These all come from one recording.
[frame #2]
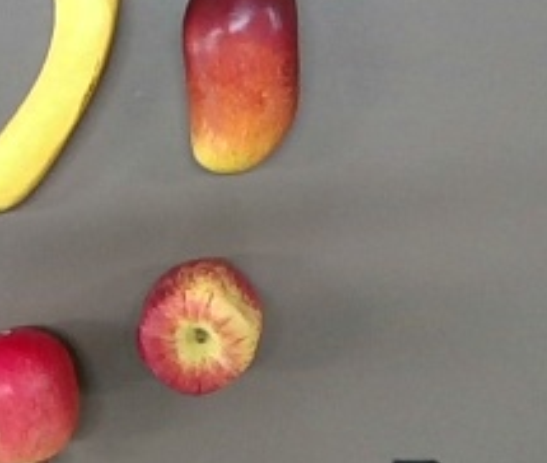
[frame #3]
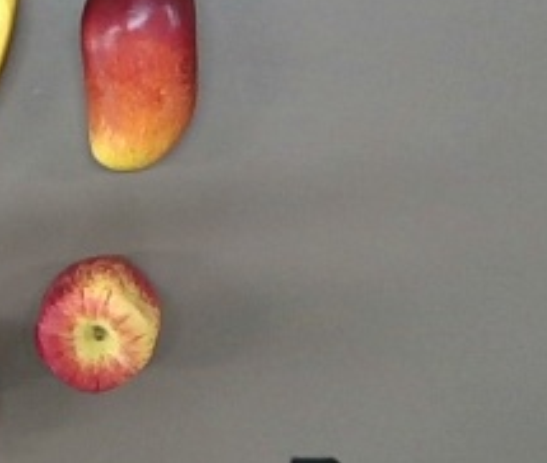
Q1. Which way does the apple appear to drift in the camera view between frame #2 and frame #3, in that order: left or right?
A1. Left.

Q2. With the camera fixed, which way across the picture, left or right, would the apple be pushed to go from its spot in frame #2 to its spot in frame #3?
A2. Left.

